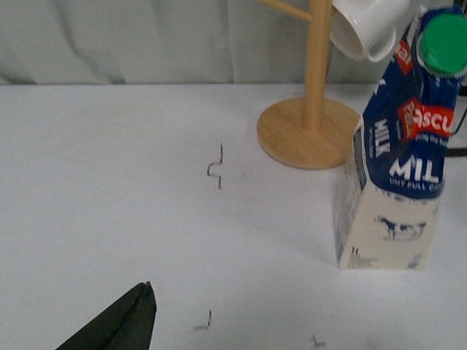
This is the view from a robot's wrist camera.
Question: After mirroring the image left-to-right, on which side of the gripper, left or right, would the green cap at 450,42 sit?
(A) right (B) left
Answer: B

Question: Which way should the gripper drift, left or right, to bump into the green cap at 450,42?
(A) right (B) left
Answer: A

